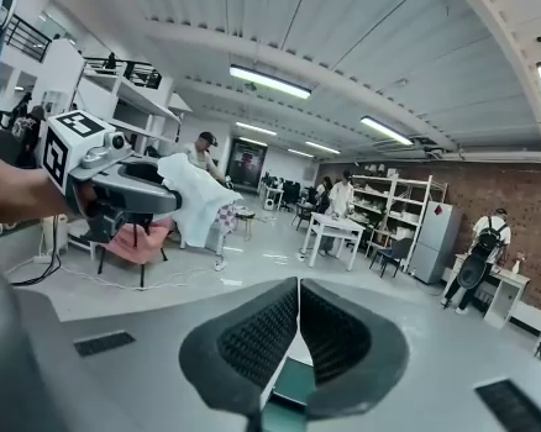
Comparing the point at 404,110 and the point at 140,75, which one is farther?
the point at 140,75

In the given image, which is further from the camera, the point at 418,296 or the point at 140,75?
the point at 140,75

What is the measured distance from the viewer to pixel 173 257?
7.771ft

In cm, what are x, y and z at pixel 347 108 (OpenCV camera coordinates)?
(148.7, -210.8, 305.8)

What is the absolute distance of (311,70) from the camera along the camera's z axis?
6.674 ft

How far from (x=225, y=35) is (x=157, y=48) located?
1551 mm

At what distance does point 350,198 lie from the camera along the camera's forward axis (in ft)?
10.872

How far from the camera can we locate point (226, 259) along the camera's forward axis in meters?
2.668

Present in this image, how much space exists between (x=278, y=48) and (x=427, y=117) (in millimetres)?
2737

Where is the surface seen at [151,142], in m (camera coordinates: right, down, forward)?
(-2.462, -1.393, 3.345)

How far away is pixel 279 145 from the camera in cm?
559.2

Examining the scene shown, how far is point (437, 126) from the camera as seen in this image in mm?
2349

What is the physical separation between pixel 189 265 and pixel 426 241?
154.06 inches

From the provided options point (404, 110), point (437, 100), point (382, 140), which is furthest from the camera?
point (382, 140)

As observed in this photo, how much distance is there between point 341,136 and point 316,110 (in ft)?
4.562

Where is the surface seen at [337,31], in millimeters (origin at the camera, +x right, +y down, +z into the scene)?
(643, -1901, 1282)

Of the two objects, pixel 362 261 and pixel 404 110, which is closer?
pixel 404 110

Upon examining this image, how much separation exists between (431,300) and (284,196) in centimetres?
470.2

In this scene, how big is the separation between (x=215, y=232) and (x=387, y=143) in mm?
4444

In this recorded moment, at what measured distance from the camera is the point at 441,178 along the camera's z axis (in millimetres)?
3011

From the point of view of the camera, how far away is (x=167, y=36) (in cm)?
170.1

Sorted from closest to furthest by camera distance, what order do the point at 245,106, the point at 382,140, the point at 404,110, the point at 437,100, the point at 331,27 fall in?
the point at 331,27 < the point at 437,100 < the point at 404,110 < the point at 382,140 < the point at 245,106

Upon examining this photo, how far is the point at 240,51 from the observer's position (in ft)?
6.215
